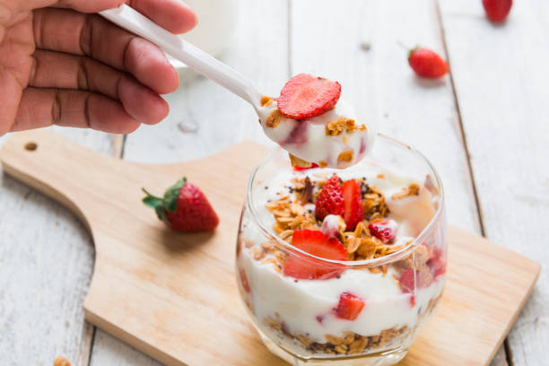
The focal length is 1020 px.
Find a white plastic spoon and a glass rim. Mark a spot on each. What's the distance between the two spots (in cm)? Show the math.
White plastic spoon: at (269, 115), depth ~ 41.1 cm
Glass rim: at (352, 262), depth ~ 39.5 cm
Gap in the image plane ~ 6.6 cm
Depth gap = 41.1 - 39.5 = 1.6 cm
Straight-line distance = sqrt(gap in the image plane**2 + depth gap**2) = sqrt(6.6**2 + 1.6**2) = 6.8 cm
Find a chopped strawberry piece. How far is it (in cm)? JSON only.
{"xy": [308, 96], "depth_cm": 41.0}
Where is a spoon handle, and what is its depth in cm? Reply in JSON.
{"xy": [184, 53], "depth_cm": 41.7}
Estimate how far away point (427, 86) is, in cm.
62.8
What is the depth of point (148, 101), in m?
0.443
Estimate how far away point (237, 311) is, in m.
0.473
